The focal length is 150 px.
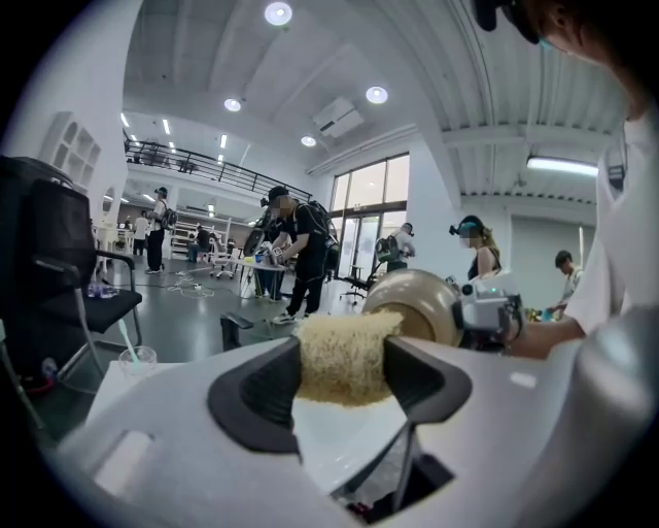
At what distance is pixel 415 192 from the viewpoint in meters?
3.631

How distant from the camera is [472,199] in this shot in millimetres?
2639

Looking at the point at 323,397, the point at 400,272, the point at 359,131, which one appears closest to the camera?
the point at 323,397

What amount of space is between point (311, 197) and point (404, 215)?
4279mm

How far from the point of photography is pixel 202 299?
5.765 ft

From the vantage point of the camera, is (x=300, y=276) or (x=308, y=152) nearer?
(x=300, y=276)

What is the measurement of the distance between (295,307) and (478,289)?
1819mm

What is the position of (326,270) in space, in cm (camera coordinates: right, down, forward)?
(-12.0, 10.3, 169.0)

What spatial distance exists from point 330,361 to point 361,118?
601.1 cm

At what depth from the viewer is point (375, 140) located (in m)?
4.119

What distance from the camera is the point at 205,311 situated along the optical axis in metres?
1.485

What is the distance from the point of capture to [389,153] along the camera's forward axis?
4452 millimetres

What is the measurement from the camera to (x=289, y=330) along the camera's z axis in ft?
5.103

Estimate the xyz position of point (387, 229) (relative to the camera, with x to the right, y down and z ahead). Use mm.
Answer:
(1546, -992, 4662)

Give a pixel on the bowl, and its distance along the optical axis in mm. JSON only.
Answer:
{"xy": [418, 303], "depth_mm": 117}

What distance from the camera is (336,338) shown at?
9.1 cm

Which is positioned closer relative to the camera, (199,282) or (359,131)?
(199,282)

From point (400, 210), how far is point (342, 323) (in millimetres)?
4872
